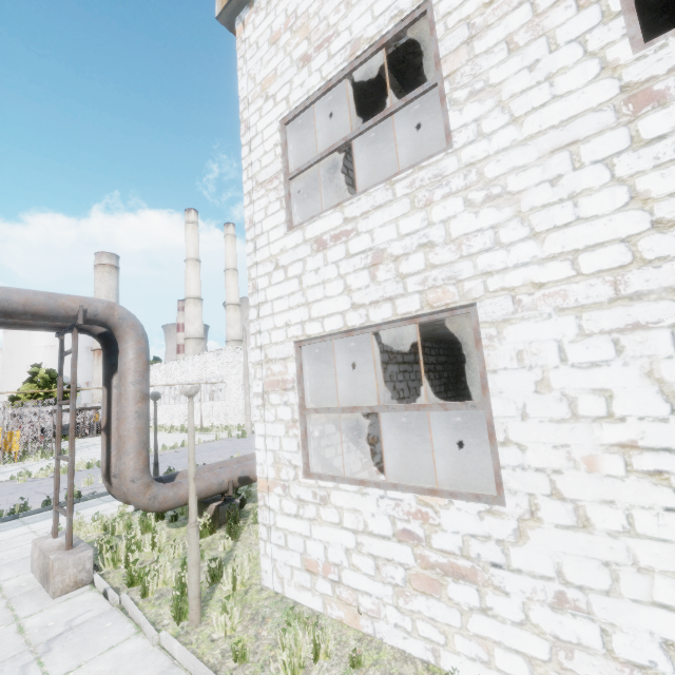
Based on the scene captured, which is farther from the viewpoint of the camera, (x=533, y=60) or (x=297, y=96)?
(x=297, y=96)

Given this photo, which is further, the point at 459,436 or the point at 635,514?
the point at 459,436

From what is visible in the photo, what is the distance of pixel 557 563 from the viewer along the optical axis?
10.1 ft

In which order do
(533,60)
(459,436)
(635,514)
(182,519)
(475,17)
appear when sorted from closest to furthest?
(635,514)
(533,60)
(475,17)
(182,519)
(459,436)

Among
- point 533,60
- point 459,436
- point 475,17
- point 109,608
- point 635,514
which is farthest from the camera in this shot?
point 459,436

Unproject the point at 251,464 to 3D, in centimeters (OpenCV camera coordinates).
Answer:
(-234, 346, 920)

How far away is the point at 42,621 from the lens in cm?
511

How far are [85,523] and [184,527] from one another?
2512 mm

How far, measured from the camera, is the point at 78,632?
189 inches

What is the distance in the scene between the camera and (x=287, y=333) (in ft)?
18.2

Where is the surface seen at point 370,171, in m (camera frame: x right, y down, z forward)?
(1.01, -5.03, 10.23)

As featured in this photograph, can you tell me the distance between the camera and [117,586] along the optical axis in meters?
5.91

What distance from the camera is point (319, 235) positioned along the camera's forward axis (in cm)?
524

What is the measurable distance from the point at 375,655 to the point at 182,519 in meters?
6.89

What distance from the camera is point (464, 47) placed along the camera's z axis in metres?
3.94

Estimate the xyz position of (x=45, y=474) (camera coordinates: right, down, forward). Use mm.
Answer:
(-13778, 6453, 15945)

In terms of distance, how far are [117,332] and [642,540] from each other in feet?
28.4

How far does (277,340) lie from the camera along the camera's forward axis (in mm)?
5699

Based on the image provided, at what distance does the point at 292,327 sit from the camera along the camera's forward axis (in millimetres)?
5488

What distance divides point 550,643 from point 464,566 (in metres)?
0.86

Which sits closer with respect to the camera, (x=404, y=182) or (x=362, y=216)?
(x=404, y=182)

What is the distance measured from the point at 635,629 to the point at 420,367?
8.14 m

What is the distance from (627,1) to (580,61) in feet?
1.75
